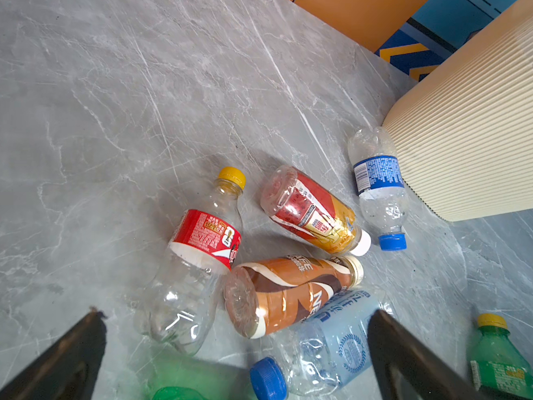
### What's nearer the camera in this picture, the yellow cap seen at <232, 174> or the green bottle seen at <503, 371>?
The yellow cap

